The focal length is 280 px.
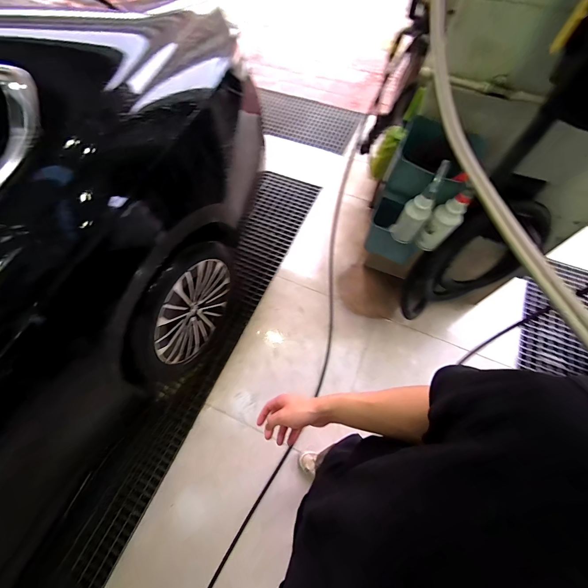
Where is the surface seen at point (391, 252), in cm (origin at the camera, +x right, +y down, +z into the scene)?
(41.9, -18.0, 121.2)

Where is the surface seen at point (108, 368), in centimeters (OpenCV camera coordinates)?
(-84.3, 34.0, 127.8)

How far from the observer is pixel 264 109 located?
7.680 ft

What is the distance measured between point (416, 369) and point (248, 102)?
4.724ft

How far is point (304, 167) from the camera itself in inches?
81.92

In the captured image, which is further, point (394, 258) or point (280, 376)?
point (280, 376)

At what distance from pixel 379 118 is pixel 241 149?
0.616 m

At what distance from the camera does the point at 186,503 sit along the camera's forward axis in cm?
122.4

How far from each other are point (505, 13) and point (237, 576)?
1.998 metres

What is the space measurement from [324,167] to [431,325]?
4.298ft

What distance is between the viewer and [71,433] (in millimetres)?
1131

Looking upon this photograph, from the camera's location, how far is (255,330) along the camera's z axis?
1525 mm

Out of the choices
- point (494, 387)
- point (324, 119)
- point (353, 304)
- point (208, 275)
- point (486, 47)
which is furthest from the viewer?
point (324, 119)

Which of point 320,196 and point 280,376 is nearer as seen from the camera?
point 280,376

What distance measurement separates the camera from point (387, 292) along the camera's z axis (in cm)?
159.2

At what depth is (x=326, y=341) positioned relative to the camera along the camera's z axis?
4.784ft

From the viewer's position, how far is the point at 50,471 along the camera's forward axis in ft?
3.489

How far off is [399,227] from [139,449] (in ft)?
4.713

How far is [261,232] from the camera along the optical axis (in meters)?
1.795

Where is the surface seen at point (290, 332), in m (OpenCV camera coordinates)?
(-0.020, 0.207, 1.507)

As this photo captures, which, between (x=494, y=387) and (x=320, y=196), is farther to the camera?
(x=320, y=196)

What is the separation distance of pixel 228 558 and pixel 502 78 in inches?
75.55

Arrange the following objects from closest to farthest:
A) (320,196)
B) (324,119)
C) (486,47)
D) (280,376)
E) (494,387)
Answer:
1. (494,387)
2. (486,47)
3. (280,376)
4. (320,196)
5. (324,119)
